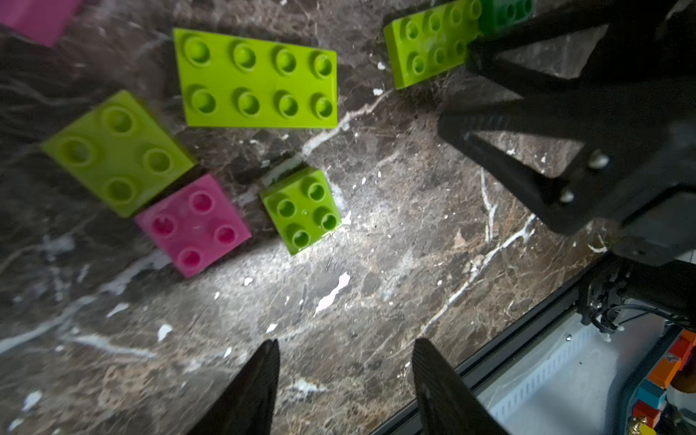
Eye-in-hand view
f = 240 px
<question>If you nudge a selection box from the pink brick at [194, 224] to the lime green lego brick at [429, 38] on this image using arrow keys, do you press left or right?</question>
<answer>right</answer>
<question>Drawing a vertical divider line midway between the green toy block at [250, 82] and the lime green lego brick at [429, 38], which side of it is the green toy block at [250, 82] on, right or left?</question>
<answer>left</answer>
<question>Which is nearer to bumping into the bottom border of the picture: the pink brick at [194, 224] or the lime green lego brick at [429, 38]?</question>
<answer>the pink brick</answer>
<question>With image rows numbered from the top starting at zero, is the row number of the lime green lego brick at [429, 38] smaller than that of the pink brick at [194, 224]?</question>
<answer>yes</answer>
